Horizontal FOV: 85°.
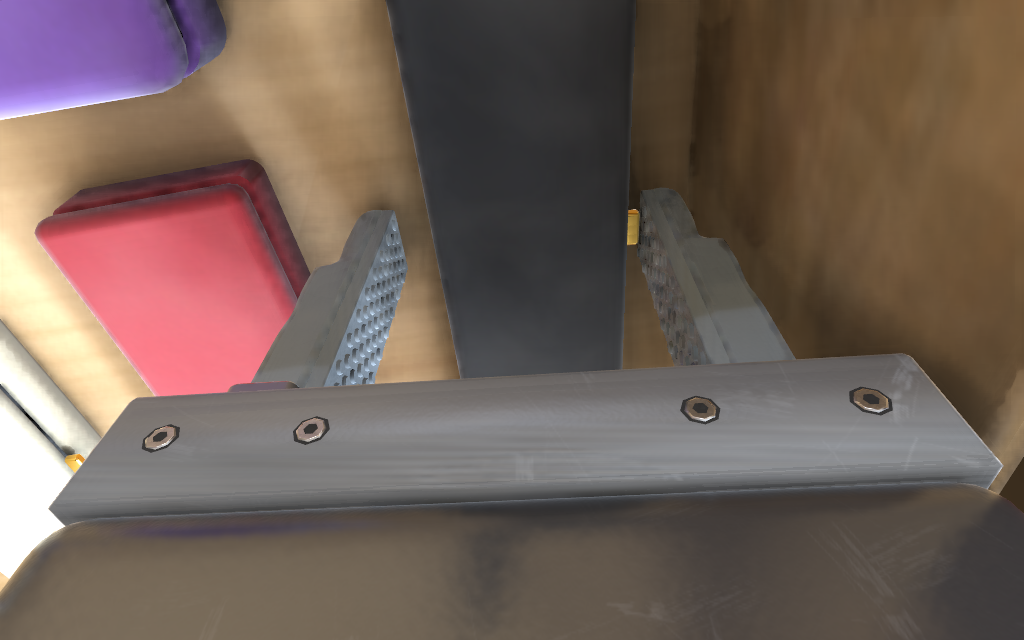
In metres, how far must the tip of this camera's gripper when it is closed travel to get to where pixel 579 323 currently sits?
0.032

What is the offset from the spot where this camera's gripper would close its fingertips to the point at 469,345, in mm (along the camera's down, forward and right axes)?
(33, 4, -14)

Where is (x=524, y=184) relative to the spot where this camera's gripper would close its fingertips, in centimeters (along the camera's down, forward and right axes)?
(-0.7, -2.5, 0.1)

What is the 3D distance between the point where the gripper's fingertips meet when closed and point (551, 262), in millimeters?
17

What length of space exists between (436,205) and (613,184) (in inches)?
1.73

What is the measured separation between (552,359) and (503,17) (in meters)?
0.094

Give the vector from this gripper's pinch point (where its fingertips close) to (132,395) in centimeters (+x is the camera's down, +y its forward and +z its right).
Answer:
(5.2, 3.5, -13.4)

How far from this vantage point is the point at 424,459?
0.069m

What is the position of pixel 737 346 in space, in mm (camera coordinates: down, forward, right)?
(5, 98, 39)

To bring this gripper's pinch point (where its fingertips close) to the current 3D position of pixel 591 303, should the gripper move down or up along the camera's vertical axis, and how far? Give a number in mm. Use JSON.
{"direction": "down", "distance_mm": 21}

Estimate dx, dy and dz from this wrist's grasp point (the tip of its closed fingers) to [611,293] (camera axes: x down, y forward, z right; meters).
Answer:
(0.018, -0.003, 0.026)

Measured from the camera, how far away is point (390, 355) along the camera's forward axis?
0.643ft

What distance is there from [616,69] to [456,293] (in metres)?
0.068

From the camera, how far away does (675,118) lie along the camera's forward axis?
0.155m

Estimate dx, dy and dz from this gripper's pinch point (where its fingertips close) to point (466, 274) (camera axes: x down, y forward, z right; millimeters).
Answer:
(13, -11, -14)

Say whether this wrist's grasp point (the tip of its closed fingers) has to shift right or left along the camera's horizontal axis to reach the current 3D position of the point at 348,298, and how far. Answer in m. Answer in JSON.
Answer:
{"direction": "left", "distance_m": 0.038}

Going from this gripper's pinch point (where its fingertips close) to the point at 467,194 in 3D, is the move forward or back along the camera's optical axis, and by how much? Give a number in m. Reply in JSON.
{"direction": "back", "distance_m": 0.025}

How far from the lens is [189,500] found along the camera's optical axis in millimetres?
67

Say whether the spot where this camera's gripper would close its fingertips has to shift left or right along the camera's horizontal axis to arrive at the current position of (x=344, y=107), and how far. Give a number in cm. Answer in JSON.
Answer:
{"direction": "left", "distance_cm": 4.5}

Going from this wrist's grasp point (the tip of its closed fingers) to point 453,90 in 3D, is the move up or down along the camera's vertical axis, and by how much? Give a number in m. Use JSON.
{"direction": "up", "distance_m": 0.024}
